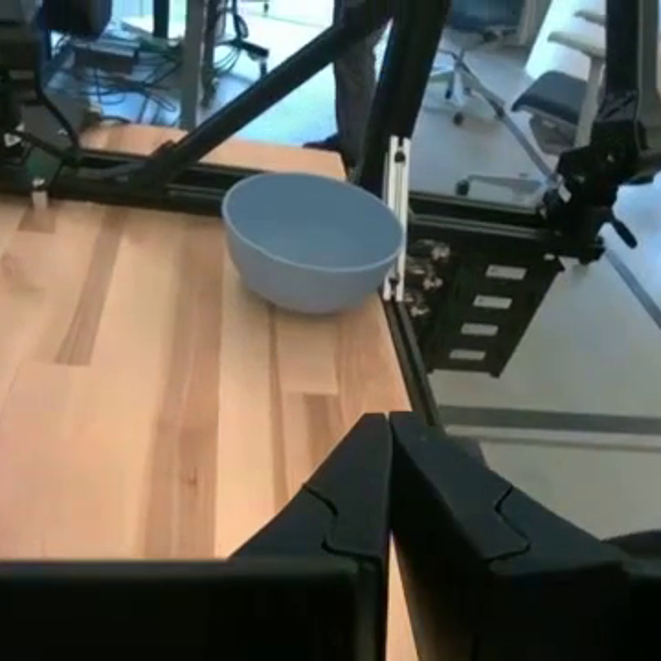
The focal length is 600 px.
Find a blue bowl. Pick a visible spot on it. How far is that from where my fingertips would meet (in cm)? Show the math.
Where the fingertips would meet: pixel (395, 440), depth ~ 11.0 cm
Blue bowl: pixel (313, 232), depth ~ 54.5 cm
Forward = object depth - fingertip depth = 54.5 - 11.0 = 43.5 cm
Right of the fingertips ~ -3.5 cm
Down from the fingertips ~ -11.4 cm
Total distance = sqrt(forward**2 + right**2 + down**2) = sqrt(43.5**2 + (-3.5)**2 + (-11.4)**2) = 45.1 cm
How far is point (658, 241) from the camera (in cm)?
282.4
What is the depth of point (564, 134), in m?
2.260
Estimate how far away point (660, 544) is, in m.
0.667
